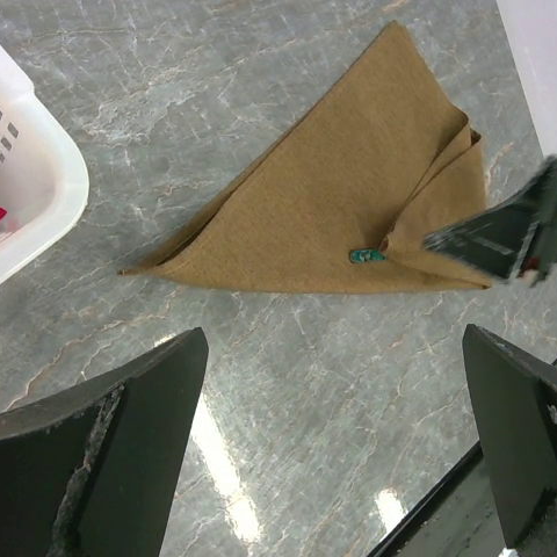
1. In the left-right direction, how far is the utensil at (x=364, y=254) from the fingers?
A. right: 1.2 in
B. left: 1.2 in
A.
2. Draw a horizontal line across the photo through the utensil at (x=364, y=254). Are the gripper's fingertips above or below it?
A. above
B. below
B.
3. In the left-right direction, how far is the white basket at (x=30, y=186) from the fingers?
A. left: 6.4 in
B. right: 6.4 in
A.
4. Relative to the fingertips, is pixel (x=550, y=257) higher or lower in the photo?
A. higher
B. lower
A.
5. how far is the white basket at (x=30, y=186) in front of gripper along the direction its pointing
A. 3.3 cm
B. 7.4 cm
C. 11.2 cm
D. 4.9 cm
C.
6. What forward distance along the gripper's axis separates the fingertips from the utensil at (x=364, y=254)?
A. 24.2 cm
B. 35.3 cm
A.
